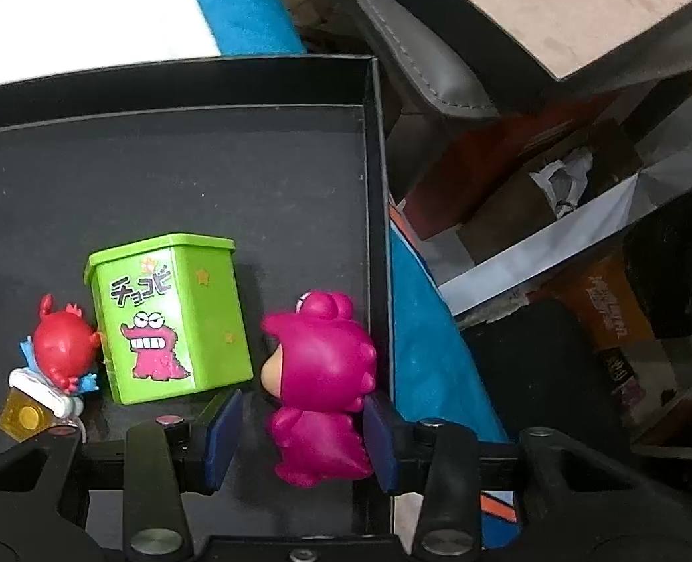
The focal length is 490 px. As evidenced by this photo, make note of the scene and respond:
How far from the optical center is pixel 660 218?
0.43m

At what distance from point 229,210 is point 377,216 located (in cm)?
6.5

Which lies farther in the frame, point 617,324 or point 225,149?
point 617,324

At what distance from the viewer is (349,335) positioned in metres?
0.15

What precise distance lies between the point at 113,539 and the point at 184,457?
0.361 feet

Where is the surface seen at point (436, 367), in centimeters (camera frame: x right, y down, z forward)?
(4.0, 3.8, 21.4)

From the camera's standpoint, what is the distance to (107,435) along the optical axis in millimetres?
182

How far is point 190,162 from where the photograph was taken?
212 mm

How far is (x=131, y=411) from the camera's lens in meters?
0.19

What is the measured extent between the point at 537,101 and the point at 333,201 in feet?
0.39

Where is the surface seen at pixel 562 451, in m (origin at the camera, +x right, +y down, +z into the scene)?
(0.041, 0.031, 0.082)

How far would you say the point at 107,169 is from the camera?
0.21m

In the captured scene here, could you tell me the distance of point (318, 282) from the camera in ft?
0.67

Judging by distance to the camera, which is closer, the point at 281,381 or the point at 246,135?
the point at 281,381

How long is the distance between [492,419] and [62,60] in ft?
0.99

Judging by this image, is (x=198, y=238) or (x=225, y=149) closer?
(x=198, y=238)

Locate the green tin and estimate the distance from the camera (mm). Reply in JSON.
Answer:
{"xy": [171, 318], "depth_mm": 150}

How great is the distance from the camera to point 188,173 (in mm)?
211
